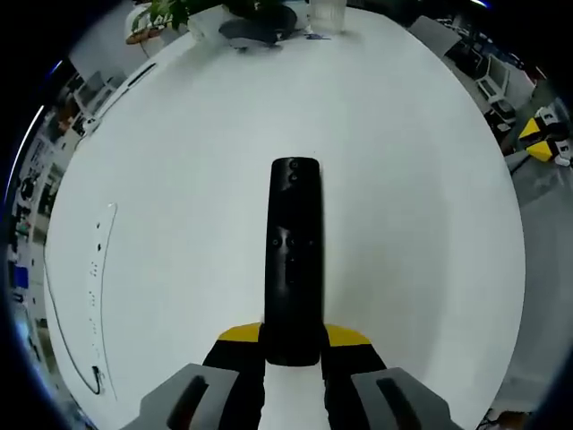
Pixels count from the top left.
Which is closest to the camera between point (201, 303) and point (412, 112)? Answer: point (201, 303)
If you stretched a string from point (344, 104) straight to point (349, 155), how long would it be? [centimetres] Answer: 7.8
Compared with point (349, 155), is point (363, 323) farther from the camera? Answer: no
depth from camera for point (361, 230)
[centimetres] Answer: 14.3
Is point (440, 163) more than 30 cm from where the picture was taken? Answer: no
